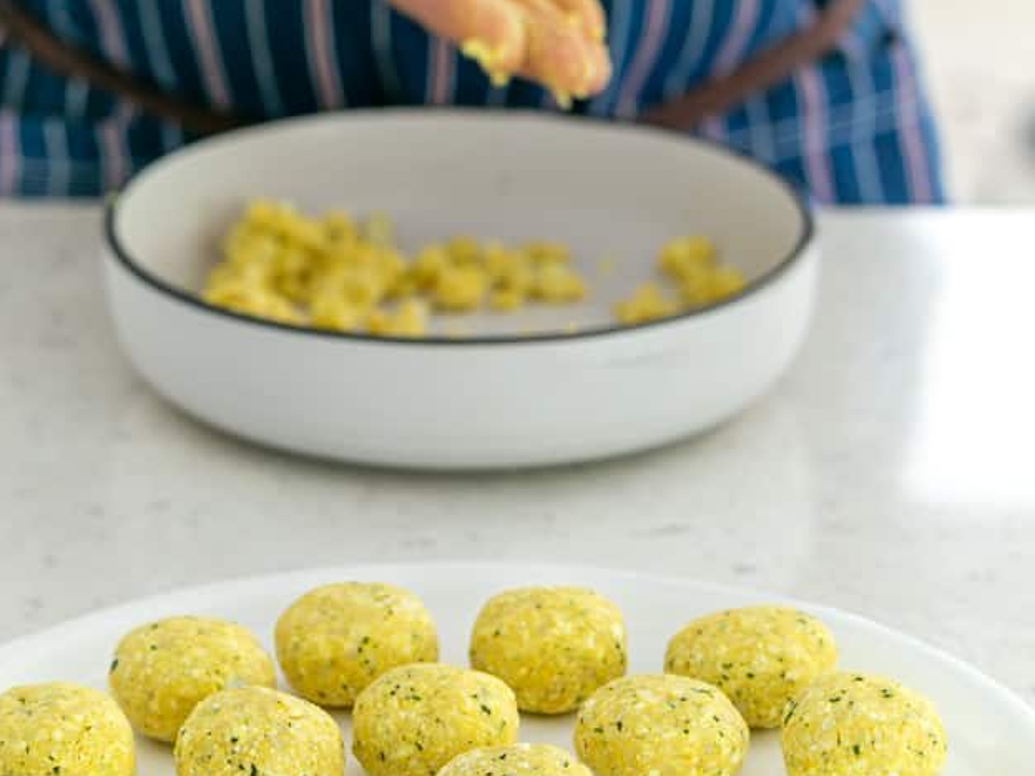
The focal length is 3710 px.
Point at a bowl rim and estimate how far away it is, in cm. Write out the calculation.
Location: (457, 341)
Opposite edges: (103, 231), (816, 231)
Apparent size = 816 - 103 = 713 px
Physical size: about 24.6 cm
Distance = focal length * physical size / apparent size = 3710 * 24.6 / 713 = 128.0 cm
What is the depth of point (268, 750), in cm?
101.5
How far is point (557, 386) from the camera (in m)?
1.215
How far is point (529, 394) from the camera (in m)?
1.214
